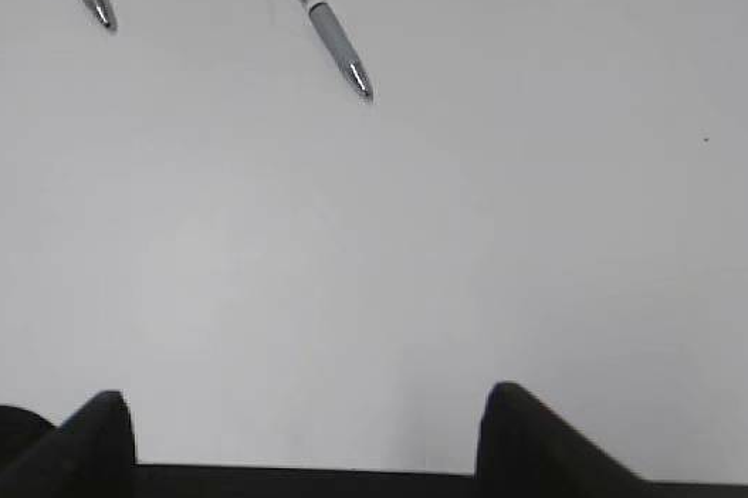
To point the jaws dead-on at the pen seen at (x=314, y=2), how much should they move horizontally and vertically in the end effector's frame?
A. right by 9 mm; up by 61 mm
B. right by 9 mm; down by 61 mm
A. right by 9 mm; up by 61 mm
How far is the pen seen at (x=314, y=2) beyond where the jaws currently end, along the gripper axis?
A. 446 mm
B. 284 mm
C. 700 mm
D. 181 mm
B. 284 mm
